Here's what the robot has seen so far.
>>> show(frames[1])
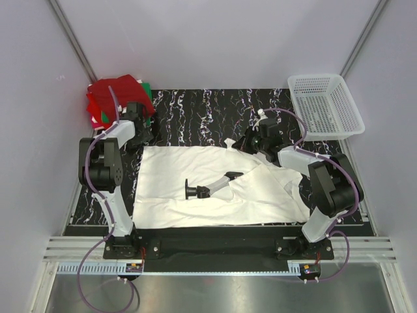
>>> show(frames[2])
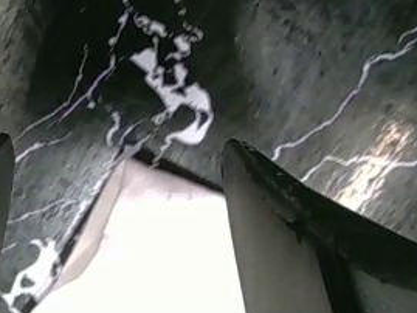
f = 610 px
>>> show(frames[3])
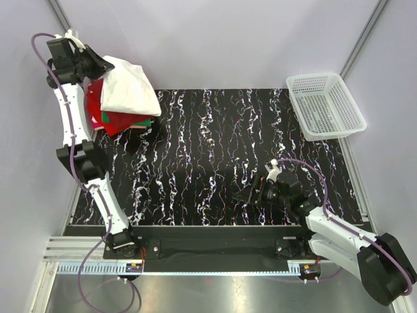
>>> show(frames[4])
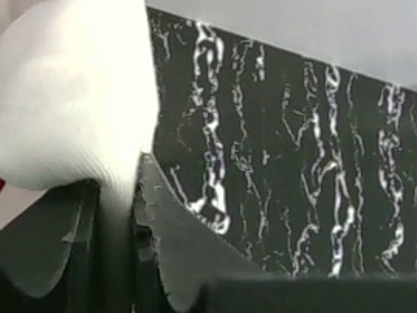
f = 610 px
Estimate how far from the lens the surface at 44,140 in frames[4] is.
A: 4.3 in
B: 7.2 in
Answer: A
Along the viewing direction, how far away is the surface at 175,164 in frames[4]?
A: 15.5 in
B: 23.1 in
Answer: B
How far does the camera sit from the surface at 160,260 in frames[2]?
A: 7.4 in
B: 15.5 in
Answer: A
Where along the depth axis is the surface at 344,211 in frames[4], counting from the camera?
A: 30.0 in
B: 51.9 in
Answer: A
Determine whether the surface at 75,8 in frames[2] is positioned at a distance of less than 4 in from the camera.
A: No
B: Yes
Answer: A
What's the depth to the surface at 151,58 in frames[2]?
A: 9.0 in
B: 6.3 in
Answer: B
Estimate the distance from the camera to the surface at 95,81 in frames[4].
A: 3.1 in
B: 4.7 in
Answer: B
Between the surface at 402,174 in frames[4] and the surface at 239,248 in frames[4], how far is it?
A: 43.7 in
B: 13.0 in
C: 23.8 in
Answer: B
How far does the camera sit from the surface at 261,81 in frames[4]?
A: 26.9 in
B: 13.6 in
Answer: A
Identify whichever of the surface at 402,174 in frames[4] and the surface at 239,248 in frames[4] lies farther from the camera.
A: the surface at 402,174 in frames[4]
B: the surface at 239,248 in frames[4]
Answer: A
